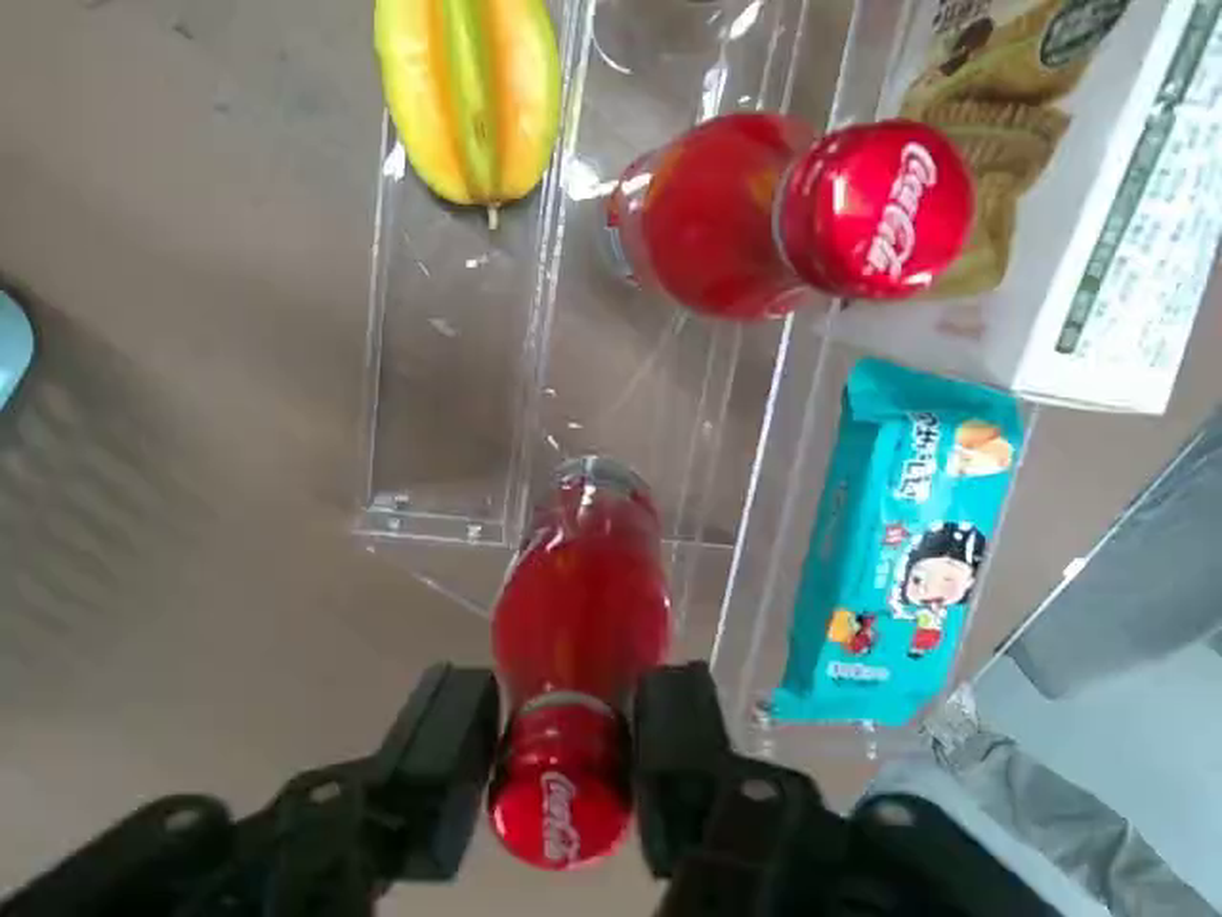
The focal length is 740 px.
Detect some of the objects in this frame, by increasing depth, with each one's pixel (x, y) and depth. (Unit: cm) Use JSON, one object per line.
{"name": "white cookie box", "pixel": [1096, 302], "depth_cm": 13.7}
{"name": "blue snack package", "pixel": [923, 467], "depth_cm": 21.2}
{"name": "light blue plastic object", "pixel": [16, 333], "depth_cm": 32.0}
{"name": "clear plastic tray", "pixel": [508, 354], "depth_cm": 37.2}

